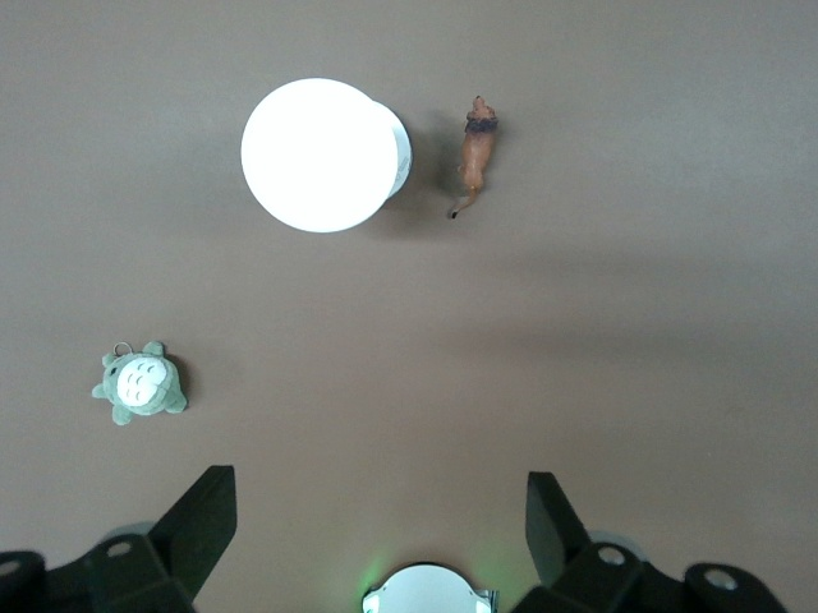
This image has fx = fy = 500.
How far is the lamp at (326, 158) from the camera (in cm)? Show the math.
Actual span ≈ 11.4 cm
Edges: (265, 97), (377, 209)
Apparent span = √((377 − 265)² + (209 − 97)²) = 158 px
Depth = focal length × actual span ÷ apparent span = 500 × 11.4 ÷ 158 = 36.1 cm
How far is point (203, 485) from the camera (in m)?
0.135
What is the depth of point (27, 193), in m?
0.605
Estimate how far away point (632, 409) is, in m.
0.650
